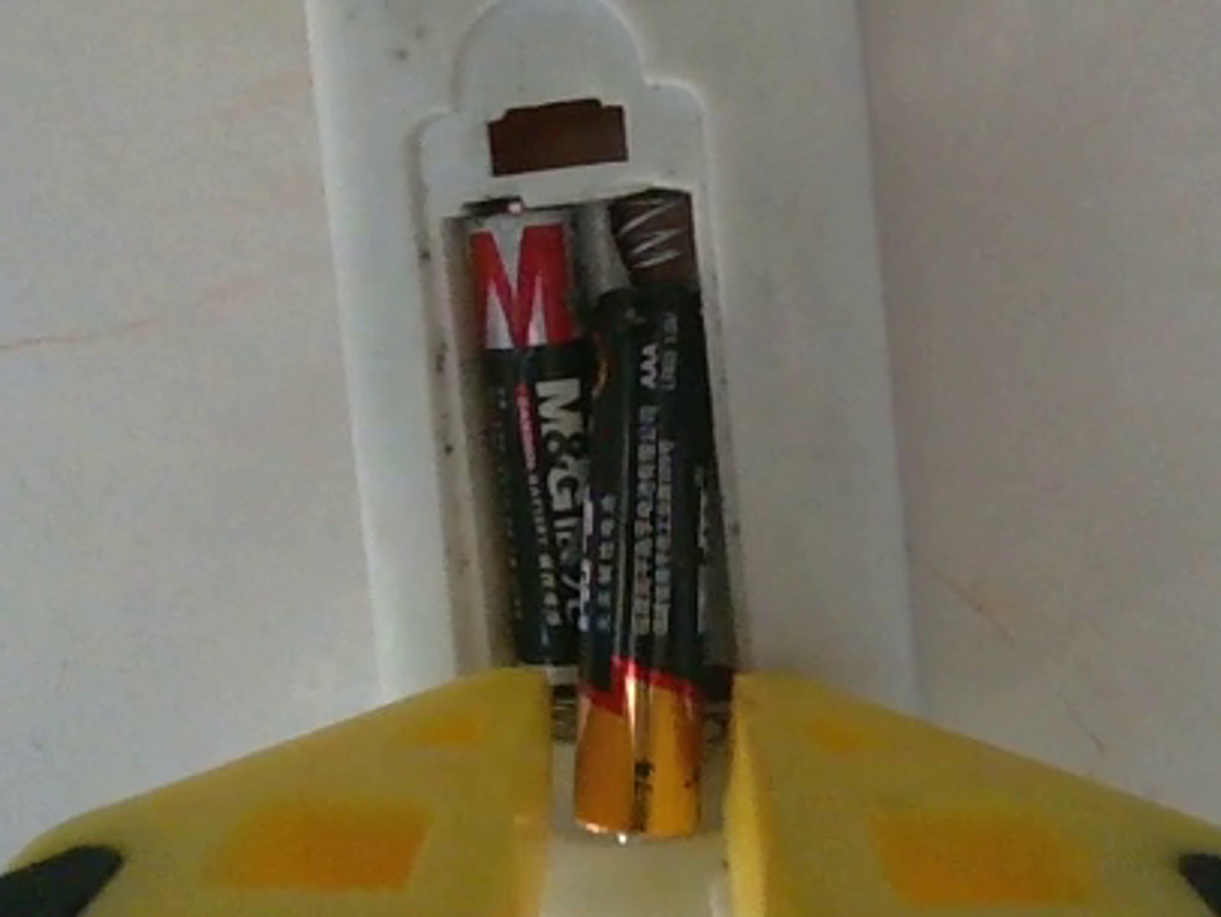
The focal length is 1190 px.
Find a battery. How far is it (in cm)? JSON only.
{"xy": [536, 359], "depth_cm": 10.0}
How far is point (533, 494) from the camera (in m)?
0.101
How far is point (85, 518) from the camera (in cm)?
13.5
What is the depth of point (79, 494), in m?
0.135
